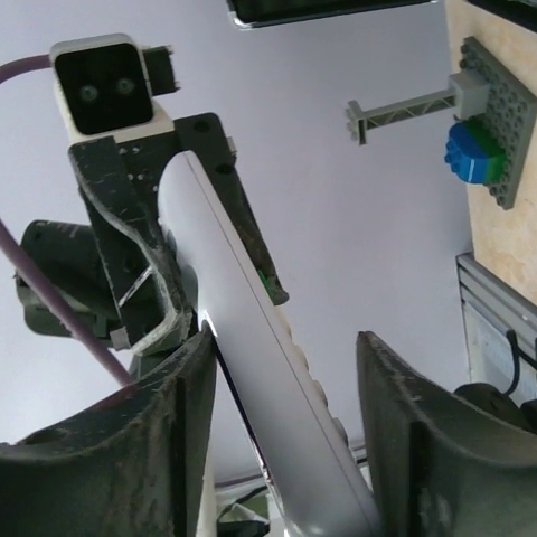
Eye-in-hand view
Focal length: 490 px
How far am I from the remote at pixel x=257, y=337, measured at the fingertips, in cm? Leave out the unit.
2.7
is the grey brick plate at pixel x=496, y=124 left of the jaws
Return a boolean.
False
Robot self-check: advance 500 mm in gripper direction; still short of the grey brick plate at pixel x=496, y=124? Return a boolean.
False
